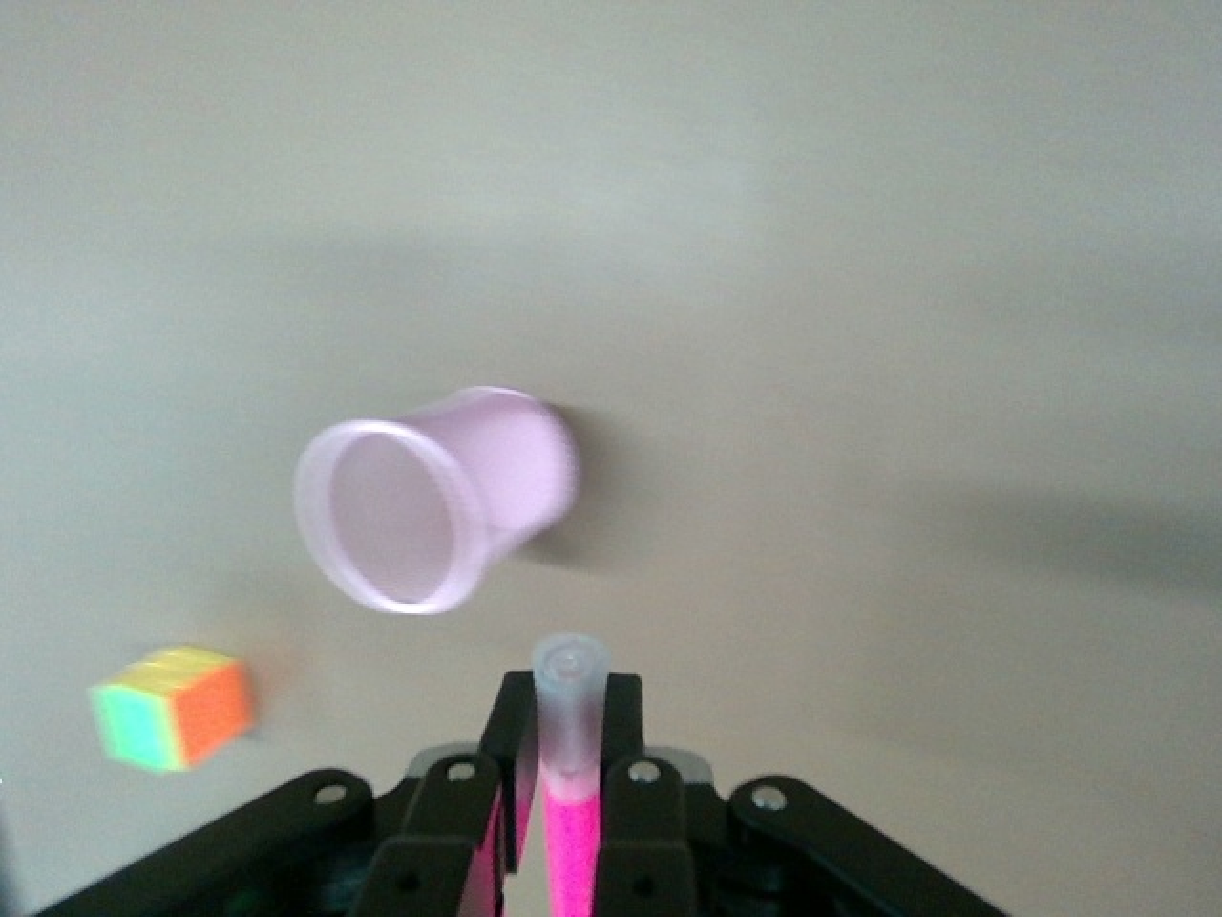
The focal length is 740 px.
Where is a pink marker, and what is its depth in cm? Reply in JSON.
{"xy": [569, 660], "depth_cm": 15.2}
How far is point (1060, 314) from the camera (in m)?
0.293
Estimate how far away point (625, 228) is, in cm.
35.0
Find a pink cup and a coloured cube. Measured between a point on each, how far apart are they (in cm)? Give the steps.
Pink cup: at (413, 501), depth ~ 40.1 cm
Coloured cube: at (176, 705), depth ~ 51.3 cm
Offset across the image ~ 24.7 cm
Depth offset = 51.3 - 40.1 = 11.2 cm
Straight-line distance = sqrt(offset across the image**2 + depth offset**2) = sqrt(24.7**2 + 11.2**2) = 27.1 cm
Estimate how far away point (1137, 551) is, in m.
0.308
